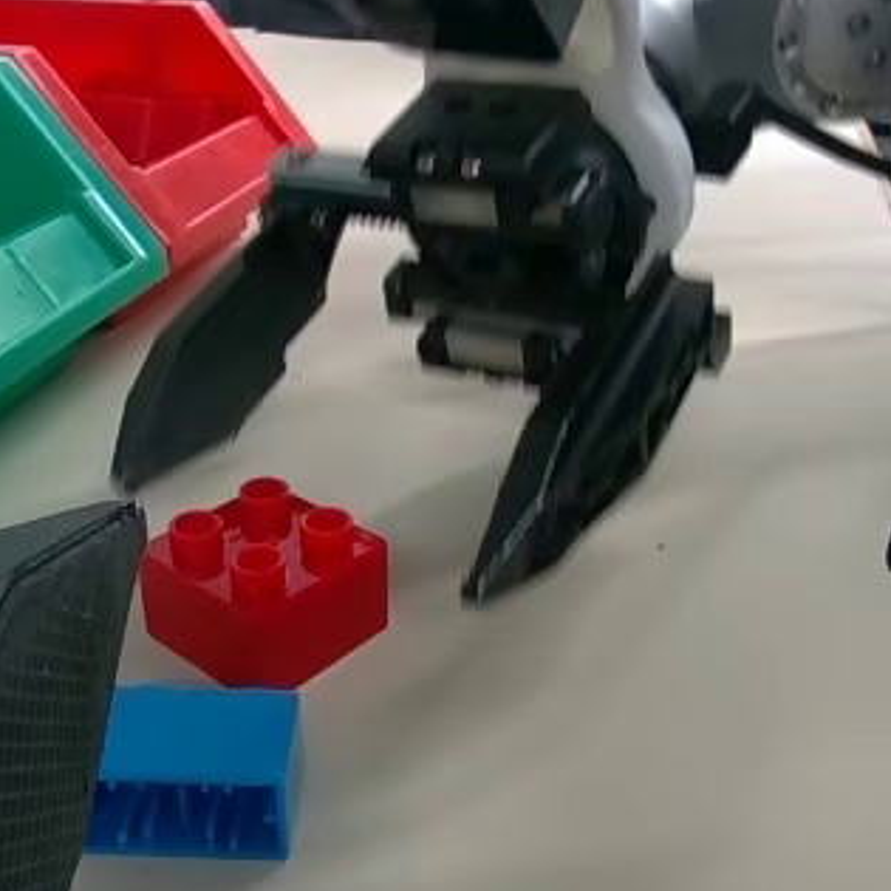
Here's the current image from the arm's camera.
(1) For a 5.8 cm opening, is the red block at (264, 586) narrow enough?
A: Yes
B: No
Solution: A
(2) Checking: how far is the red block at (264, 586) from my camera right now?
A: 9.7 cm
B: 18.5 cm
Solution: B
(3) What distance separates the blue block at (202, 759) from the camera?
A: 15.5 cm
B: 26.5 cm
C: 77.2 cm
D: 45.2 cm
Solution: A
